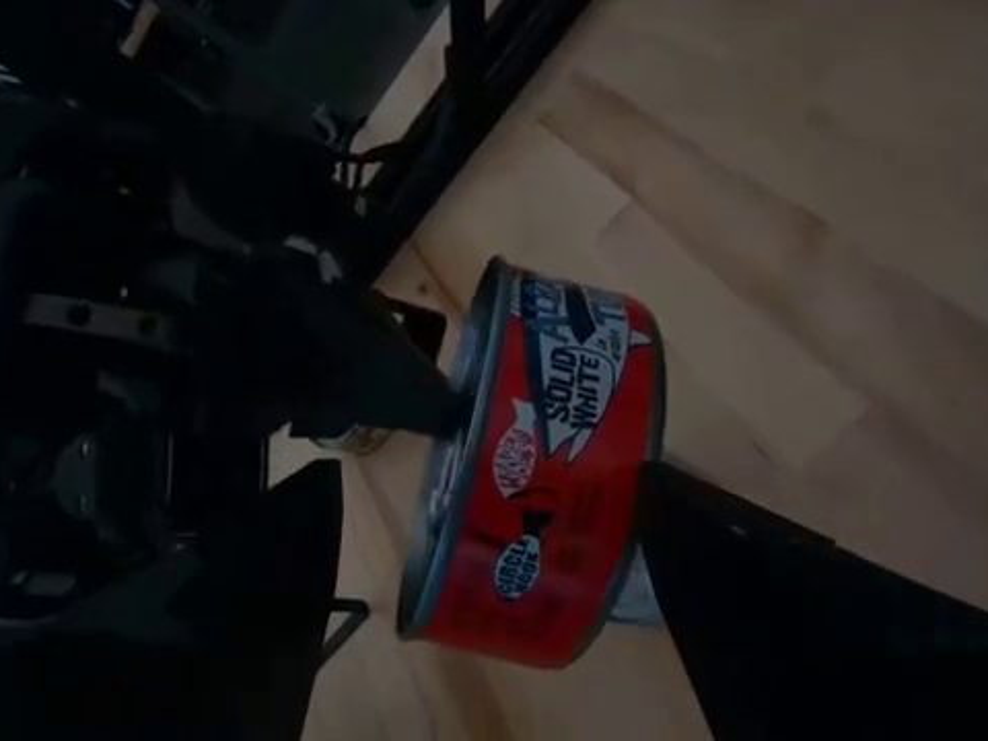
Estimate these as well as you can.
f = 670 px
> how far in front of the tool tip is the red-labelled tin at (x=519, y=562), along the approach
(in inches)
0.7 in
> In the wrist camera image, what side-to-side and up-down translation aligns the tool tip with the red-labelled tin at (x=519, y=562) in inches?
right 0.2 in and down 1.0 in
